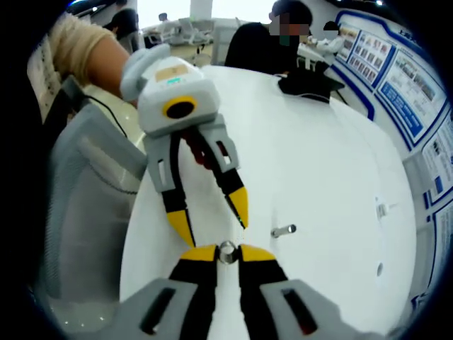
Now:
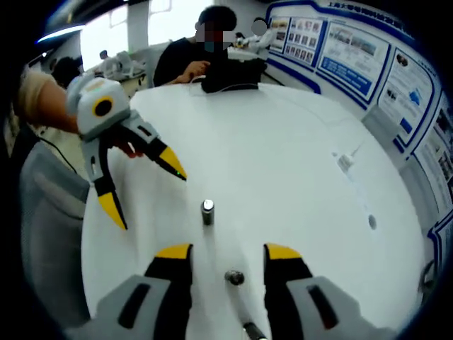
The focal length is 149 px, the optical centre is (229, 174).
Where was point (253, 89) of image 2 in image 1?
[324, 103]
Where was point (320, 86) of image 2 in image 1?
[375, 109]
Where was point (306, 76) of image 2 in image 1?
[364, 93]
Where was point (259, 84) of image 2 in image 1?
[330, 99]
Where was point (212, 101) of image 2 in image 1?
[288, 106]
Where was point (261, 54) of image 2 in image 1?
[327, 58]
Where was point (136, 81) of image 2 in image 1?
[194, 49]
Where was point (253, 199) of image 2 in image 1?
[310, 225]
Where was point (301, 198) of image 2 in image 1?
[341, 234]
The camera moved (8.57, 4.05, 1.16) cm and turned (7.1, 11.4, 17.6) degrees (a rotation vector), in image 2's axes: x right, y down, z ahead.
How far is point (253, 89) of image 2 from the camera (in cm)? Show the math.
Same point in image 1: (324, 103)
Lens distortion: too large to triangulate
Depth: about 53.4 cm
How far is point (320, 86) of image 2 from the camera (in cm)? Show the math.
Same point in image 1: (375, 109)
Lens distortion: too large to triangulate
Depth: about 187.9 cm
